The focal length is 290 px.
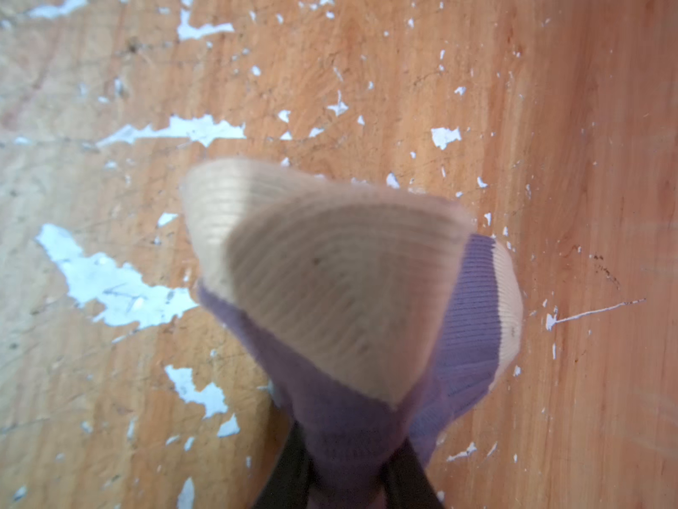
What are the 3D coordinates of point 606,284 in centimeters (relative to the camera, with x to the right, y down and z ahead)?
(21.6, 2.3, 22.5)

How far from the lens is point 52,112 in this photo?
2.81 inches

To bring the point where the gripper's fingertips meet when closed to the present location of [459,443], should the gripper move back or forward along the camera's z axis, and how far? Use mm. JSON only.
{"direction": "forward", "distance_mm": 53}

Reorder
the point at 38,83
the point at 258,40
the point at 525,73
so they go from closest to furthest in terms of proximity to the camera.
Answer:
1. the point at 38,83
2. the point at 258,40
3. the point at 525,73

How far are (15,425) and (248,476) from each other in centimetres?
6.3

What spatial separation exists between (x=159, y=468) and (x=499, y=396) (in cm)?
16.5

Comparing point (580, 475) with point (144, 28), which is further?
point (580, 475)

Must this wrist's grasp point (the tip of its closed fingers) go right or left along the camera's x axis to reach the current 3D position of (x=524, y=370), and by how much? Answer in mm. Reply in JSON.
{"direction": "right", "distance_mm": 113}

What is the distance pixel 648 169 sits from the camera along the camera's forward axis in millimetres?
259

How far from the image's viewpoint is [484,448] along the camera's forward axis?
0.523 ft

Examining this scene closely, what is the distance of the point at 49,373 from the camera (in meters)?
0.074

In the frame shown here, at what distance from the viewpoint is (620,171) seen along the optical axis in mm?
230

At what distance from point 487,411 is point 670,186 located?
33.0 cm

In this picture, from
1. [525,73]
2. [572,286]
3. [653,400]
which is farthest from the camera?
[653,400]

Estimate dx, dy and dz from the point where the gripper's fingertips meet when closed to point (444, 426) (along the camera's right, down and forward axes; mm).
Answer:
(50, 29, 42)

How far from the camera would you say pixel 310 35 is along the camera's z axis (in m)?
0.101

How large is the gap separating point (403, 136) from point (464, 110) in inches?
1.71

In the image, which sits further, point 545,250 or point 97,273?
point 545,250

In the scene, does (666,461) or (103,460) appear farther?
(666,461)

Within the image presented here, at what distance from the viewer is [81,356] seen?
7.7 centimetres

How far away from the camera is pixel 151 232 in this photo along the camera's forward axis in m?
0.082

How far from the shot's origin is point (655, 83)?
0.260m

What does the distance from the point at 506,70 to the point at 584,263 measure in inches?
5.69

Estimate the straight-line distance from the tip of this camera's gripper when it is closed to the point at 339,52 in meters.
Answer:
0.120

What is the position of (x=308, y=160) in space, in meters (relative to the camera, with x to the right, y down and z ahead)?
(-0.011, -0.032, 0.103)

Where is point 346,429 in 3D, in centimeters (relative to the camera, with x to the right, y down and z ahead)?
(0.2, 4.0, 7.1)

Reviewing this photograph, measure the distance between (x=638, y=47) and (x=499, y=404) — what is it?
0.312 metres
